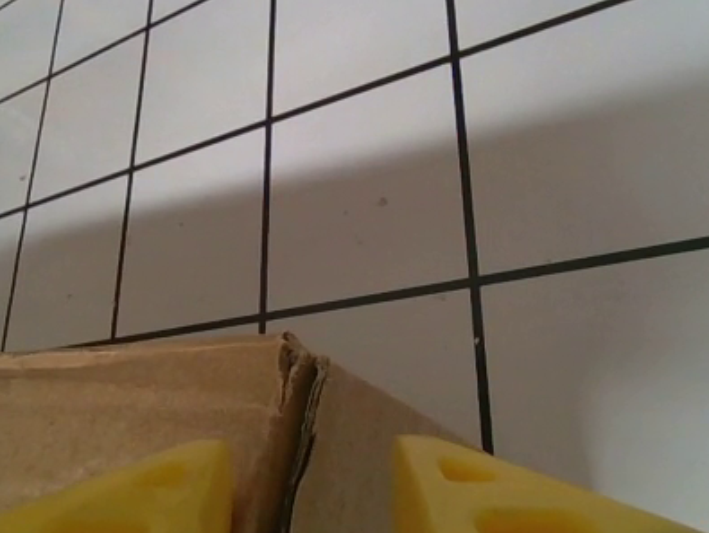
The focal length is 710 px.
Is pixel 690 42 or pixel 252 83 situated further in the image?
pixel 252 83

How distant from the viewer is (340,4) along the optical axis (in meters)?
0.345

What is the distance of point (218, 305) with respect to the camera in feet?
1.094

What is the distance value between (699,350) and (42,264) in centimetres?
35.3

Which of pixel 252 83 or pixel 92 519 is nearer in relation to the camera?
pixel 92 519

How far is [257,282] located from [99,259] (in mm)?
119

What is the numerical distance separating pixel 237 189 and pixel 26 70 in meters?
0.260

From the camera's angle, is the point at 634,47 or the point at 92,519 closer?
the point at 92,519

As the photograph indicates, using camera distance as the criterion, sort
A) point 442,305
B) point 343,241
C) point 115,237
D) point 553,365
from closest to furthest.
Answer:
1. point 553,365
2. point 442,305
3. point 343,241
4. point 115,237

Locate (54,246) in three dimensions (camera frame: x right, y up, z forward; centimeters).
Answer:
(-18.1, 1.2, 41.6)

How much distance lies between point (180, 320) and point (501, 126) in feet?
0.578

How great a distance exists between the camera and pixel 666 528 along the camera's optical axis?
7.1cm

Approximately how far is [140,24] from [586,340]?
33.6 centimetres

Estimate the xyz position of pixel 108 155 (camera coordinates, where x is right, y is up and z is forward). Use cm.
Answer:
(-14.8, 6.7, 41.3)

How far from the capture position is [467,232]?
0.276m

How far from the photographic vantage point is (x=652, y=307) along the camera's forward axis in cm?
23.5

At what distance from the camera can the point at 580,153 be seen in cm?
26.1

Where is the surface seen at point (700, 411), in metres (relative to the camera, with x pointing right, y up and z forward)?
(0.102, -0.043, 0.221)

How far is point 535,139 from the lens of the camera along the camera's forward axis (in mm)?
272

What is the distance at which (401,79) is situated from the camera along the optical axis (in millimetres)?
313

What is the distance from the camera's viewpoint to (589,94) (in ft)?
0.869

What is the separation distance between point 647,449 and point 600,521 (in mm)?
170

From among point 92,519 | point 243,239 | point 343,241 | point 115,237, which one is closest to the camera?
point 92,519
